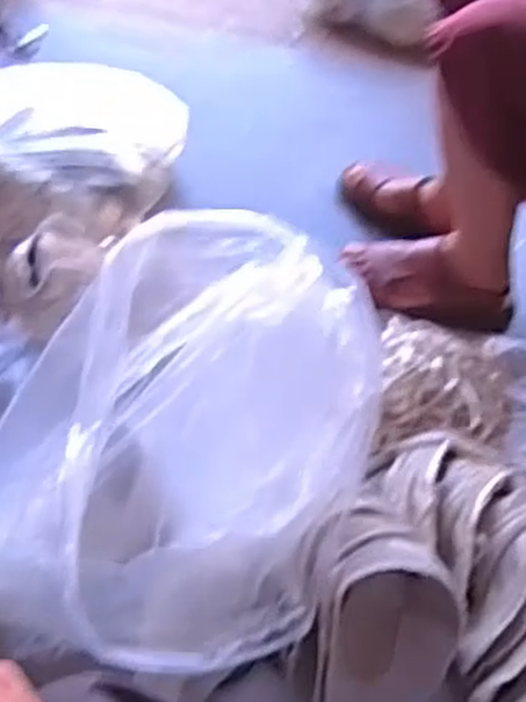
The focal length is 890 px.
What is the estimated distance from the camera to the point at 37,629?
87.1 cm

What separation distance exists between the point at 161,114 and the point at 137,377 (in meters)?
0.571

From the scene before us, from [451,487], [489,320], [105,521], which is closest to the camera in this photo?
[105,521]

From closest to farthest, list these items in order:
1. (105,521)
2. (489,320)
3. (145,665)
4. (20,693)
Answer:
(20,693) → (145,665) → (105,521) → (489,320)

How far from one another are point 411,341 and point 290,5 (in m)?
1.028

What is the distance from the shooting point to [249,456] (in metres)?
0.892

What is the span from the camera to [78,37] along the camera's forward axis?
163.9 cm

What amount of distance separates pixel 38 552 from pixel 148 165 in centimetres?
63.4

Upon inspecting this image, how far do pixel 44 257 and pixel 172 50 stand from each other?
0.778 m

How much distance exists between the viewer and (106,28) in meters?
1.694

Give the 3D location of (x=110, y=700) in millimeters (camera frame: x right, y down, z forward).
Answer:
(-78, 178, 467)

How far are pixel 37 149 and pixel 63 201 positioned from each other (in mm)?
93

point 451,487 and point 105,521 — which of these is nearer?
point 105,521

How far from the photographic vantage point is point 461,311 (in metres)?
1.331

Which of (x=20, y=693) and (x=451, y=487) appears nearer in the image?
(x=20, y=693)

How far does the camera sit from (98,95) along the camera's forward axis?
130.2cm

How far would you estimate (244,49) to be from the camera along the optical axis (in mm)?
1697

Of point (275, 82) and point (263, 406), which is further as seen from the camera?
point (275, 82)

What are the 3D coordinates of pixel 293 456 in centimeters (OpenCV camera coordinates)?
(2.9, 10.5, 91.0)

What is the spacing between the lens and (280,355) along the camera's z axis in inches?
35.39

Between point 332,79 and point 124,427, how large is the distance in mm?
1008

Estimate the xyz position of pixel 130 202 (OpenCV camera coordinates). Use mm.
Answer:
(-189, -212, 1255)

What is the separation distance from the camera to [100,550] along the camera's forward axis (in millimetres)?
871
